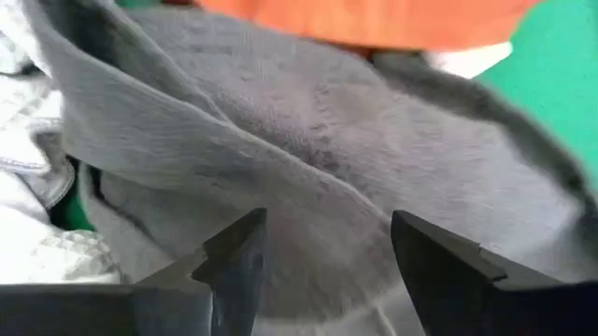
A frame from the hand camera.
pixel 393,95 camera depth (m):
0.139
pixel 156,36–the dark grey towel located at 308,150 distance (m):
0.069
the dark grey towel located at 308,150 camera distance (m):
0.115
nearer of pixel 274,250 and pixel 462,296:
pixel 462,296
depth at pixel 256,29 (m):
0.130
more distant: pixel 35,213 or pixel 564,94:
pixel 564,94
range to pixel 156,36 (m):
0.109
